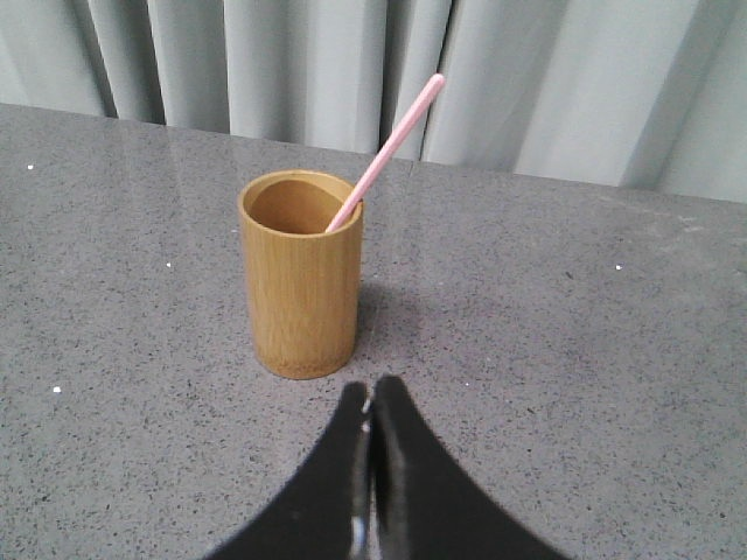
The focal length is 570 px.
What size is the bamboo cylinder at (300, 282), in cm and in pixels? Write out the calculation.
Actual size ≈ 14.8 cm
Endpoints: (300, 169), (300, 378)
Size in the image = 378 − 169 = 209 px
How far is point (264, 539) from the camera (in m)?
0.064
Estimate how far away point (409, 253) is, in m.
0.549
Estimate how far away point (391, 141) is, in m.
0.347
